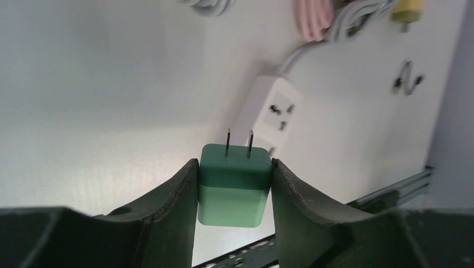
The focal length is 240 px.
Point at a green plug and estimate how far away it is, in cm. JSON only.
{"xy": [236, 166], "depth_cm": 12.9}
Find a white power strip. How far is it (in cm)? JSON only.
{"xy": [270, 109], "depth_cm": 23.3}
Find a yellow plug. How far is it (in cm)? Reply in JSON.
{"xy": [407, 11], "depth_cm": 35.4}
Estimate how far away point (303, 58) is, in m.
0.29
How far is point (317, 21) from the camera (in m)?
0.26
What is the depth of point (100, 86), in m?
0.17
